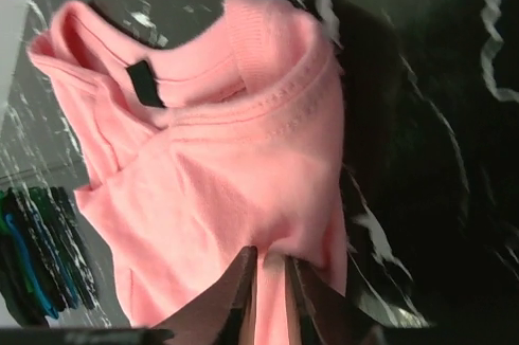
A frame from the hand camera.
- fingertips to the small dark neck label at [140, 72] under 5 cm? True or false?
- False
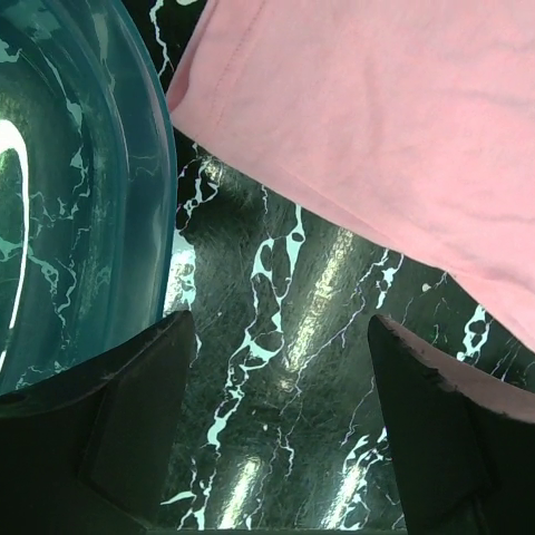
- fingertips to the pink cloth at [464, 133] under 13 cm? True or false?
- False
